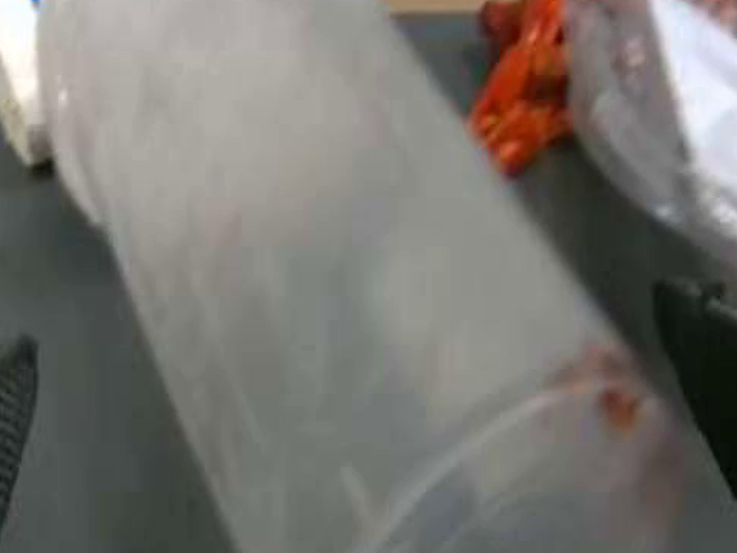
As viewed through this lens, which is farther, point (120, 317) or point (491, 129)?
point (491, 129)

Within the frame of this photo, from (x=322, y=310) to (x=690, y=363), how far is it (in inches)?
2.31

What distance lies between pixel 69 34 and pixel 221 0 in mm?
45

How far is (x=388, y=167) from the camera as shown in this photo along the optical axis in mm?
109

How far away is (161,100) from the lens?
0.433 ft

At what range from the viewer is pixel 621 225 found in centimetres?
23.6

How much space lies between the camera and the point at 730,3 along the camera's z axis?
27.5 cm

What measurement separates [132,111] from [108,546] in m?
0.063

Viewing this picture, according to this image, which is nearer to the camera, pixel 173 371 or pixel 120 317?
pixel 173 371

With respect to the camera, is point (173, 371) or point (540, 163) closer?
point (173, 371)

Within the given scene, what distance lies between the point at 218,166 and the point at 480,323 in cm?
4.9

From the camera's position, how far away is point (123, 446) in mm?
159

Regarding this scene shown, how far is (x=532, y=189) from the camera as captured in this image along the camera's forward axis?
9.88 inches

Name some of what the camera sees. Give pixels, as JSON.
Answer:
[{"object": "clear plastic cup", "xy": [340, 323]}]

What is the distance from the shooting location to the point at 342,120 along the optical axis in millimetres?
115

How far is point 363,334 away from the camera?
0.305 ft

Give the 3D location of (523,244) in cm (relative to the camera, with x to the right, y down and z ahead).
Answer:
(2.1, -0.3, 10.6)

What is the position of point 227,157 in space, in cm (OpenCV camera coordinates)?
(-2.3, -1.4, 11.7)
